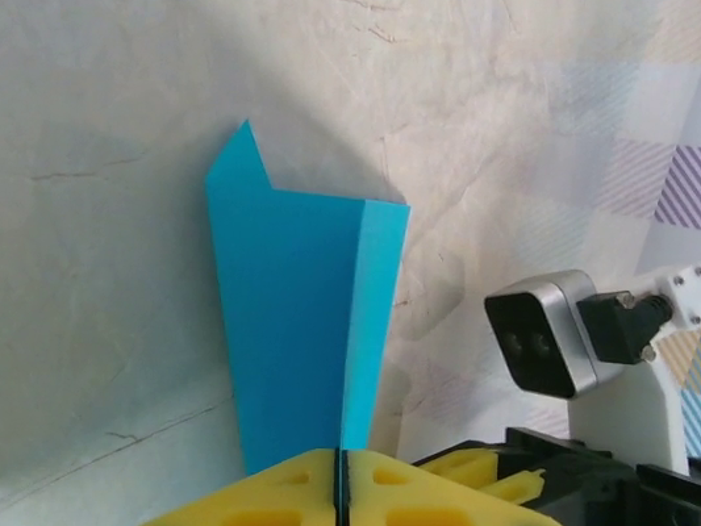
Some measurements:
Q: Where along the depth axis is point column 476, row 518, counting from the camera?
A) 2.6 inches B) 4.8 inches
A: A) 2.6 inches
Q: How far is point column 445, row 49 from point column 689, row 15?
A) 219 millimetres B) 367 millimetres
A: B) 367 millimetres
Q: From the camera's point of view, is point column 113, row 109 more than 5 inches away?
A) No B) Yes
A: A) No
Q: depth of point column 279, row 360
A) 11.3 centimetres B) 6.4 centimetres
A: A) 11.3 centimetres
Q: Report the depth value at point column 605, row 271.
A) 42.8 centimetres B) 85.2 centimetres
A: A) 42.8 centimetres
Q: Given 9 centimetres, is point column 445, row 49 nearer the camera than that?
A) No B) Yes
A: A) No
